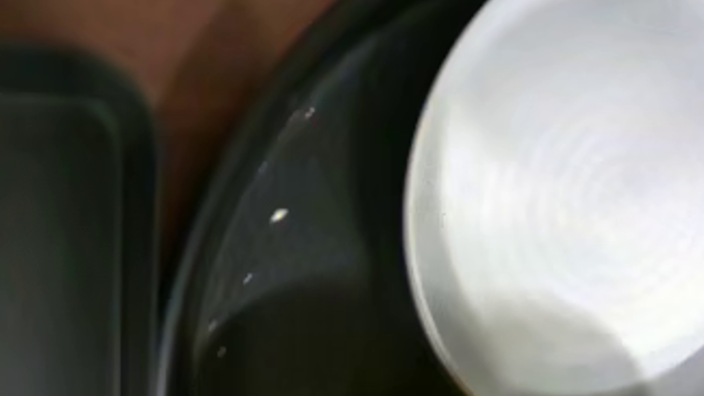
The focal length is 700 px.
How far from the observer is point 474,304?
264mm

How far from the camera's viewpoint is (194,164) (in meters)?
0.234

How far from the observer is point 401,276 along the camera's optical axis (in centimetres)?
25.5

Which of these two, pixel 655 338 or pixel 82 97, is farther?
pixel 655 338

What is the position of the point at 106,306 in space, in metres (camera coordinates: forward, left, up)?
(0.224, 0.082, -0.036)

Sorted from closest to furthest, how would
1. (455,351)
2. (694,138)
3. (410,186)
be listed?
1. (410,186)
2. (455,351)
3. (694,138)

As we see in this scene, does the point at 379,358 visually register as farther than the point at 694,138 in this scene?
No

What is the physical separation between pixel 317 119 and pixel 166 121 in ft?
0.166

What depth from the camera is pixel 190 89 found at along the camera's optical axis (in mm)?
233

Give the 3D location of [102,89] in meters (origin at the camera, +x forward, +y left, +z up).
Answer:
(0.207, 0.075, 0.032)

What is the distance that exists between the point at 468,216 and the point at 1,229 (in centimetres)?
16.1

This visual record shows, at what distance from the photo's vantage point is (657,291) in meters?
0.286

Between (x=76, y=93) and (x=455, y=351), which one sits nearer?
(x=76, y=93)

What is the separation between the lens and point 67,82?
20.9 cm

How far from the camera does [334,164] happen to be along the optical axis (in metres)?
0.245

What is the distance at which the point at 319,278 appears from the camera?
0.246 m

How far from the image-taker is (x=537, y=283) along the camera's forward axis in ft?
0.888

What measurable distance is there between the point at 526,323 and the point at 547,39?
0.104 metres

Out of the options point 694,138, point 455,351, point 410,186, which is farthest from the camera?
point 694,138

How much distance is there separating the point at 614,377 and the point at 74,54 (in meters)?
0.231

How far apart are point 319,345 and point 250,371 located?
2.6 cm

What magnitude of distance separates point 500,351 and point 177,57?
0.522ft

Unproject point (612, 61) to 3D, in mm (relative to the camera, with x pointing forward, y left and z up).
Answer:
(273, -94, 49)
